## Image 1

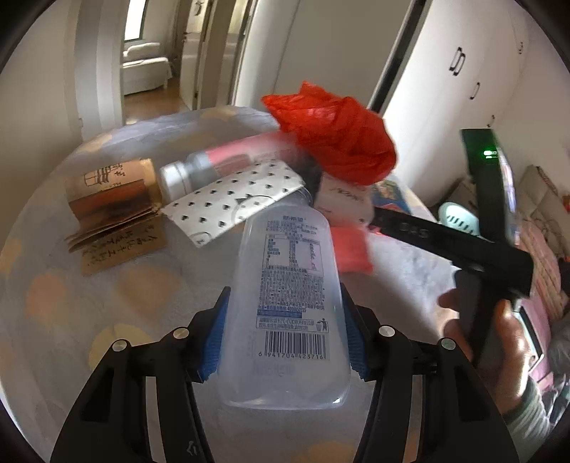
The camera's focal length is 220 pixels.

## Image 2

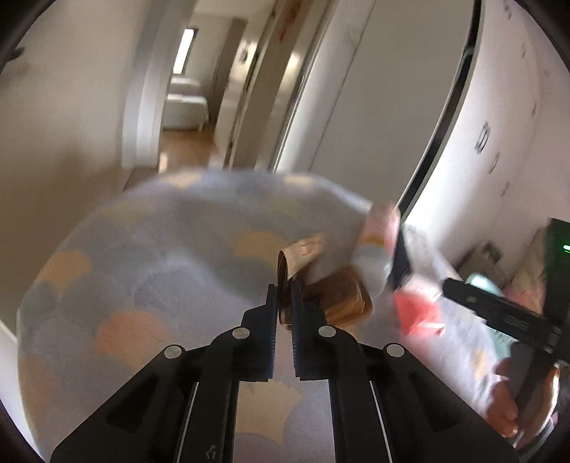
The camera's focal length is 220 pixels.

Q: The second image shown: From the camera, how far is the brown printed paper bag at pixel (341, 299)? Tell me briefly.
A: It's about 128 mm away.
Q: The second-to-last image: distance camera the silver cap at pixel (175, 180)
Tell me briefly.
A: 140 mm from the camera.
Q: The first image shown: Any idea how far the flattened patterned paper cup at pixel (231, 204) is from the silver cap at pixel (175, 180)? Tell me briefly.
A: Roughly 54 mm in a straight line.
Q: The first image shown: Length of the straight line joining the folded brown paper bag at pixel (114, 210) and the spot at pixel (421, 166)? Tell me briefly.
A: Just about 1265 mm.
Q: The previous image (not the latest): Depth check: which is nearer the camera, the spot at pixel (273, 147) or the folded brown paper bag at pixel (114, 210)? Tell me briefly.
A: It's the folded brown paper bag at pixel (114, 210).
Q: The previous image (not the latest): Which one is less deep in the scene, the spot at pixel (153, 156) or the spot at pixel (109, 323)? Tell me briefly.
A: The spot at pixel (109, 323) is the nearer one.
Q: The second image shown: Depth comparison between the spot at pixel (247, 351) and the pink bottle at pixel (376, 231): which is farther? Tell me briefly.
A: My answer is the pink bottle at pixel (376, 231).
